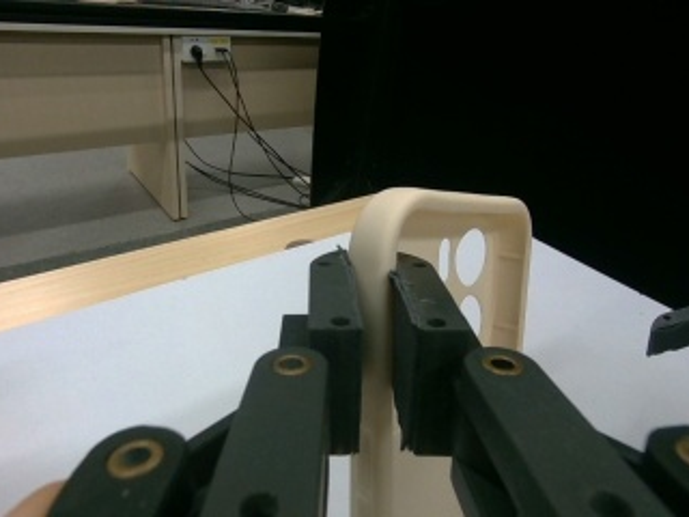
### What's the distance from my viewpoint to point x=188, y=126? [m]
About 1.669 meters.

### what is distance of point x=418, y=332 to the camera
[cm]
About 7.7 centimeters.

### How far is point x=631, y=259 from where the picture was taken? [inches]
About 40.2 inches.

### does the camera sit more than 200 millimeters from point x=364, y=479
No.

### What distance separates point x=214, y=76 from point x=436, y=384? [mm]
About 1730 millimeters.

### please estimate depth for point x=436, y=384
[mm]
About 78 millimeters.

